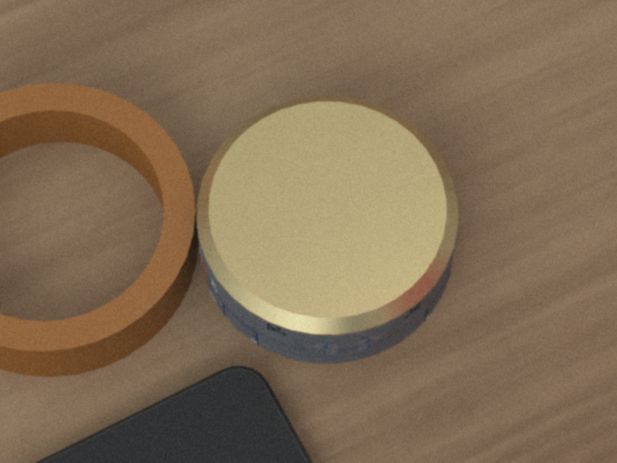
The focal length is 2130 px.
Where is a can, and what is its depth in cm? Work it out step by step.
Location: (327, 229)
Opposite edges: (327, 96), (327, 363)
Span in pixels = 363 - 96 = 267 px
Physical span ≈ 8.8 cm
Depth = focal length · physical span / span in pixels = 2130 · 8.8 / 267 = 70.2 cm
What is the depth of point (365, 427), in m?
0.694
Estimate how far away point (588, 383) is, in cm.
70.1
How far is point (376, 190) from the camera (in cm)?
69.0
